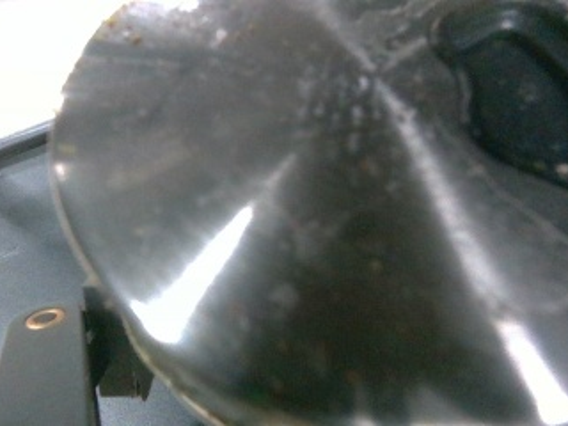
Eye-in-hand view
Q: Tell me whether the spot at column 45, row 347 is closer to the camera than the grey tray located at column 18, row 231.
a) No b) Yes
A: b
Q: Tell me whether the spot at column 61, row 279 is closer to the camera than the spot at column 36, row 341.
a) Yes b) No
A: b
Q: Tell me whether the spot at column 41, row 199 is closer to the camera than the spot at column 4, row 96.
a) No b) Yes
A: b
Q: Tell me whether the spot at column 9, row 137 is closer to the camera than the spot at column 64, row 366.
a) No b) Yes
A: a
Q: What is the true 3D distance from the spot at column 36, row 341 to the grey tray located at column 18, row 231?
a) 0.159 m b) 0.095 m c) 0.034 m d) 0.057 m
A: b
